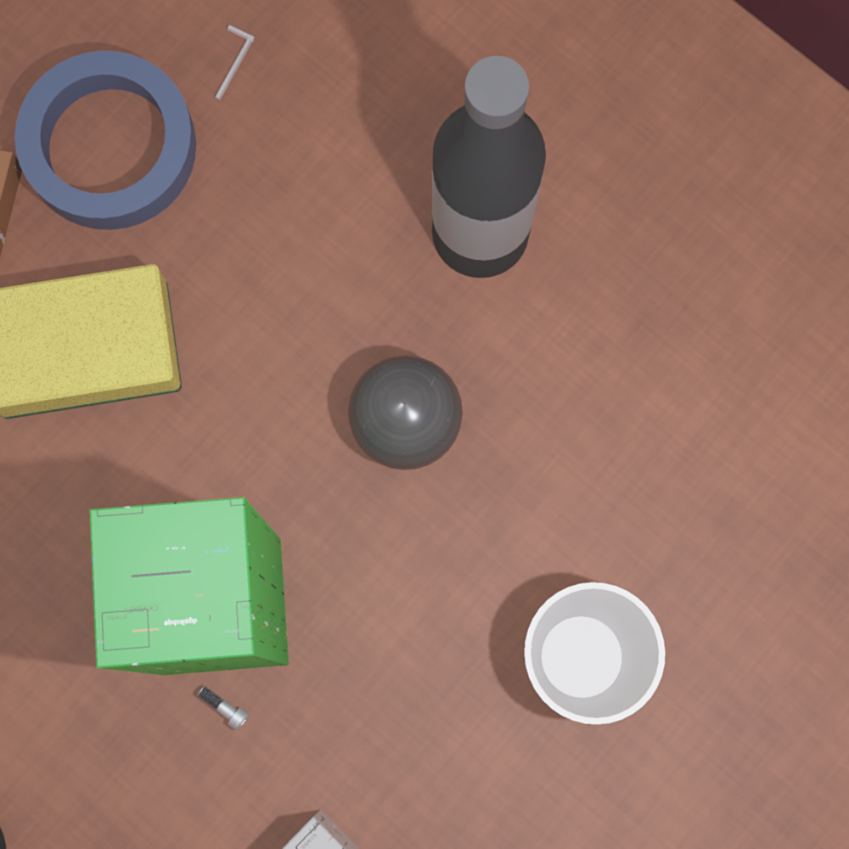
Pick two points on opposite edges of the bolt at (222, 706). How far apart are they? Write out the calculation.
True size ≈ 3.1 cm
Edges: (200, 690), (243, 722)
Size in pixels = √((243 − 200)² + (722 − 690)²) = 54 px
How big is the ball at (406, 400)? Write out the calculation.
True size ≈ 6.6 cm
Edges: (397, 469), (413, 355)
Size in pixels = √((413 − 397)² + (469 − 355)²) = 115 px
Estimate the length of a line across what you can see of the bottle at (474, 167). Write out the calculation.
True size ≈ 5.8 cm
Edges: (432, 167), (543, 167)
Size in pixels = 543 − 432 = 111 px
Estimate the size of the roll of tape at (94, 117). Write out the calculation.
True size ≈ 10.9 cm
Edges: (66, 61), (145, 220)
Size in pixels = √((145 − 66)² + (220 − 61)²) = 178 px
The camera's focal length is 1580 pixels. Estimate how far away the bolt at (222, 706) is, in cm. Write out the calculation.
Depth = focal length × true size / size in pixels = 1580 × 3.1 / 54 = 90.7 cm
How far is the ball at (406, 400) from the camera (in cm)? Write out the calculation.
Depth = focal length × true size / size in pixels = 1580 × 6.6 / 115 = 90.7 cm
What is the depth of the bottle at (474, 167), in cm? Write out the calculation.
Depth = focal length × true size / size in pixels = 1580 × 5.8 / 111 = 82.6 cm
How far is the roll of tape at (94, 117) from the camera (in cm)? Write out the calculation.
Depth = focal length × true size / size in pixels = 1580 × 10.9 / 178 = 96.8 cm
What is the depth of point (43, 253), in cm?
96.7
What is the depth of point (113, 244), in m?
0.968
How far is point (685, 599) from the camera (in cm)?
93.0
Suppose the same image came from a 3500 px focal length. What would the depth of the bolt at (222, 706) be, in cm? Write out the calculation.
Depth = focal length × true size / size in pixels = 3500 × 3.1 / 54 = 200.9 cm
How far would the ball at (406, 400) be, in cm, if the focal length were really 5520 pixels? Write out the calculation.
Depth = focal length × true size / size in pixels = 5520 × 6.6 / 115 = 316.8 cm
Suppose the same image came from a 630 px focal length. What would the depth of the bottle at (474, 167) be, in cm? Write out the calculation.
Depth = focal length × true size / size in pixels = 630 × 5.8 / 111 = 32.9 cm
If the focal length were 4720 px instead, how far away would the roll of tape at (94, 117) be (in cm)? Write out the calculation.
Depth = focal length × true size / size in pixels = 4720 × 10.9 / 178 = 289.0 cm
